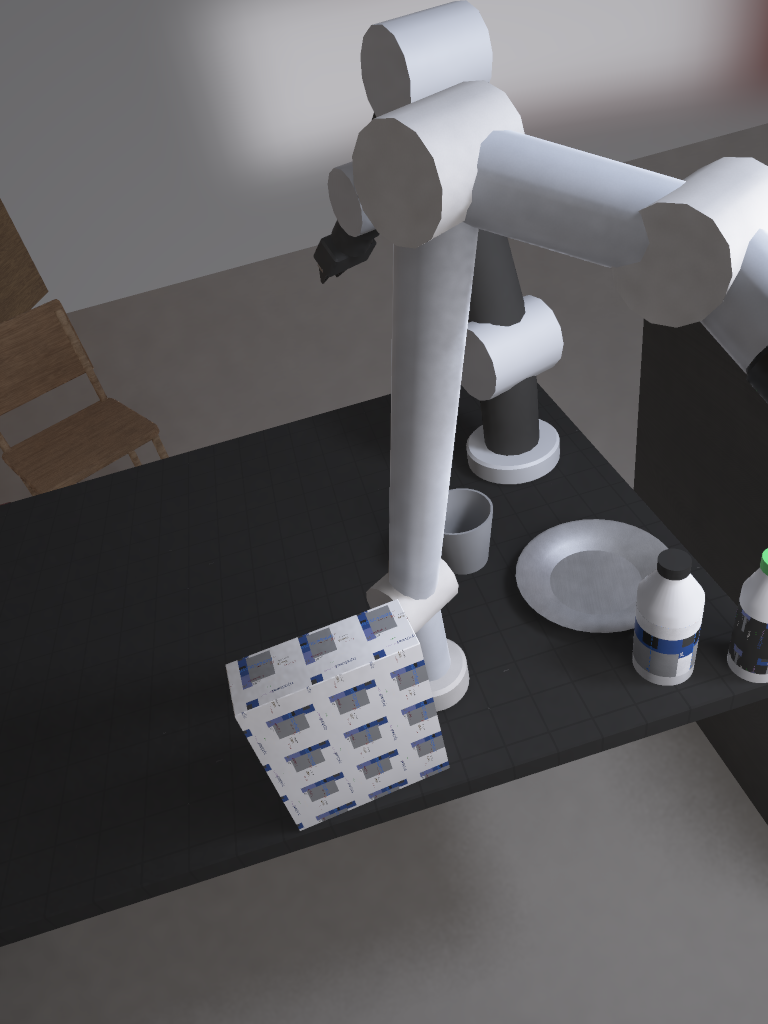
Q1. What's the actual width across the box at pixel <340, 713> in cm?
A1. around 16 centimetres

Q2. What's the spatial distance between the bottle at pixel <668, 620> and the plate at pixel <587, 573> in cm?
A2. around 20 centimetres

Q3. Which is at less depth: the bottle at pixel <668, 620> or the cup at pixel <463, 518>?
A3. the bottle

